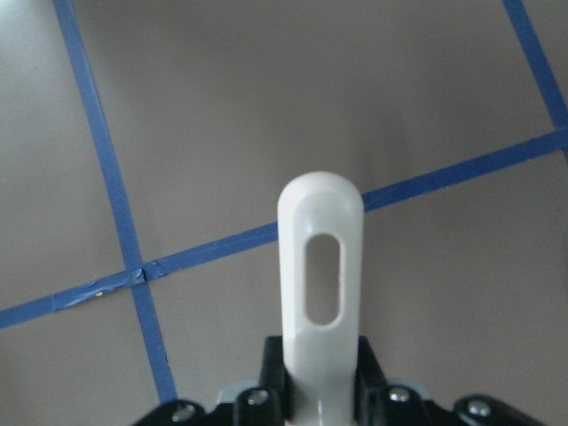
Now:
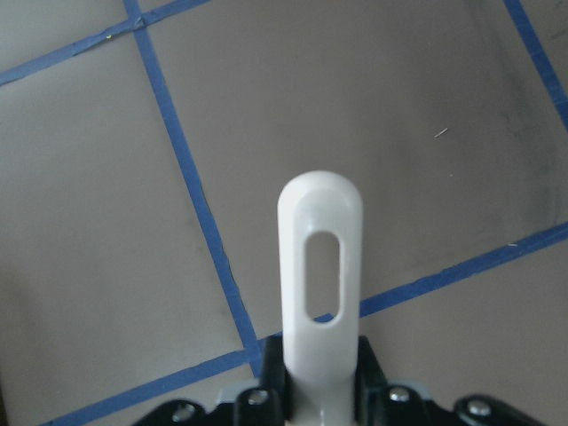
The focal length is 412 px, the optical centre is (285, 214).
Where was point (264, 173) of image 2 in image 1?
out of view
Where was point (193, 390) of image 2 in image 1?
out of view
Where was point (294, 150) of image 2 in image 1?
out of view
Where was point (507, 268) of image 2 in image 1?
out of view
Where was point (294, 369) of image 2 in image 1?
moved
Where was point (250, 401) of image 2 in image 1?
on the gripper
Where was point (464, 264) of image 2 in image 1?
out of view
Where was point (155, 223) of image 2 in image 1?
out of view
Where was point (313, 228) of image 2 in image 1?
moved
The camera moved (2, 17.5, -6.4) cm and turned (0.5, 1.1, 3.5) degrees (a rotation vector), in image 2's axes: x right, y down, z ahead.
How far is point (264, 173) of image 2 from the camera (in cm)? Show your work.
Match in image 1: out of view, so can't triangulate
Depth by eye ≈ 27.3 cm
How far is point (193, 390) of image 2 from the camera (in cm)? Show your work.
Match in image 1: out of view, so can't triangulate
Depth by eye ≈ 26.2 cm
